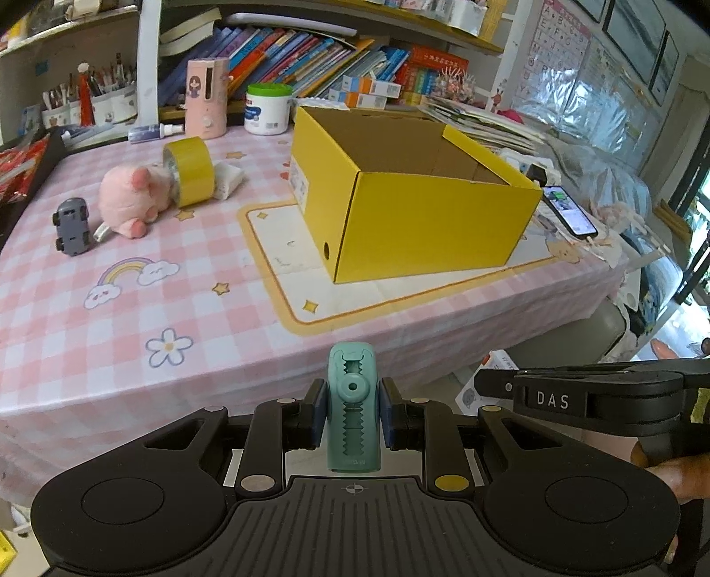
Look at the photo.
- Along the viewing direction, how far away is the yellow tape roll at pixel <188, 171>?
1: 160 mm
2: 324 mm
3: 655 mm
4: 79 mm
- 2
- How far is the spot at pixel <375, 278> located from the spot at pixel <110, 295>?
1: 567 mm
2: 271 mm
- 2
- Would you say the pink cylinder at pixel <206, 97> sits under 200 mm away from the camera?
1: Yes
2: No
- 2
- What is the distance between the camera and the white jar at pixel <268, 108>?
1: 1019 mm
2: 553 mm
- 2
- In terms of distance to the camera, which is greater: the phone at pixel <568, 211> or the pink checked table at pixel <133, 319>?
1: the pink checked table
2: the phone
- 2
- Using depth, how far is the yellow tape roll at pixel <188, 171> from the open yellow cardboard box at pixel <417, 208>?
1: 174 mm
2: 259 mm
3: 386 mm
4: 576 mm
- 2
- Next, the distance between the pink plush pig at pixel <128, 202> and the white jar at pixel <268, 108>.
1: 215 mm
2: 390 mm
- 2
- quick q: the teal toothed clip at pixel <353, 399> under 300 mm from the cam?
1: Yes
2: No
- 1
